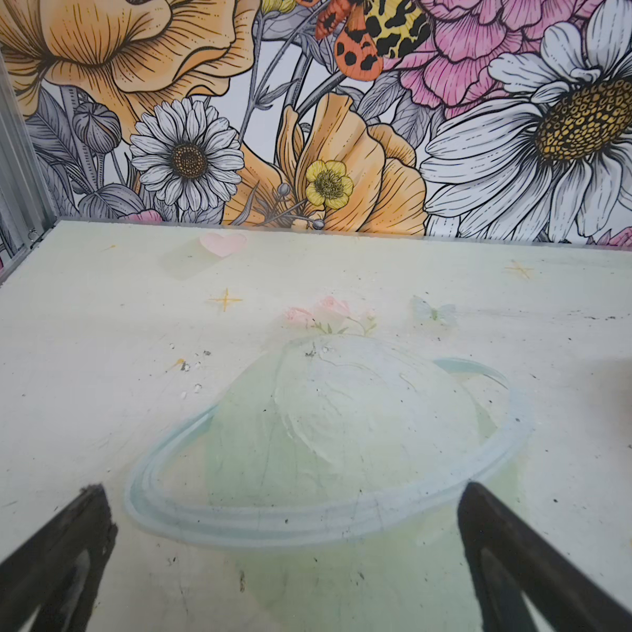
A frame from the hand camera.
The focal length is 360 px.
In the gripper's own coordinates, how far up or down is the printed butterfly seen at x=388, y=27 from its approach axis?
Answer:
Up 0.159 m.
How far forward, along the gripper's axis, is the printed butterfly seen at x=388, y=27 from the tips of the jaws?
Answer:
0.356 m.
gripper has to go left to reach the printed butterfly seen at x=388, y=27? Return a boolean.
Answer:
False
